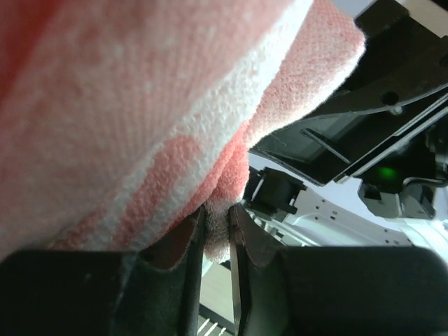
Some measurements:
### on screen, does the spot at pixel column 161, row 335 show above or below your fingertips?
below

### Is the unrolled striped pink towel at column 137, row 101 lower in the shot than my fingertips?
no

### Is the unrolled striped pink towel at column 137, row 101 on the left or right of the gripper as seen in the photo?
left

